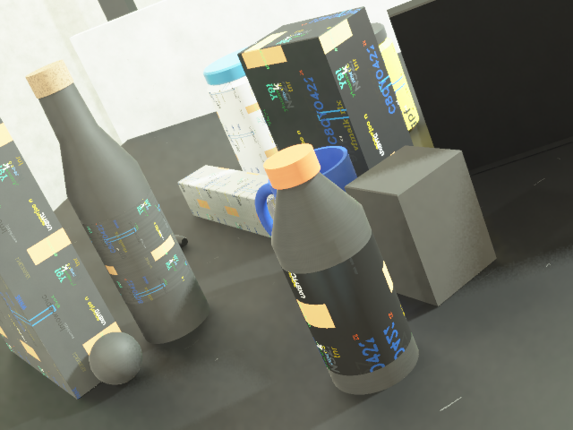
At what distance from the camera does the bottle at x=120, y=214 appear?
0.592 m.
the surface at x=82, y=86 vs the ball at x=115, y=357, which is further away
The surface at x=82, y=86.
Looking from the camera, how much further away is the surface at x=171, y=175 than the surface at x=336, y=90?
0.400 m.
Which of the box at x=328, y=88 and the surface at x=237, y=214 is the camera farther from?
The surface at x=237, y=214.
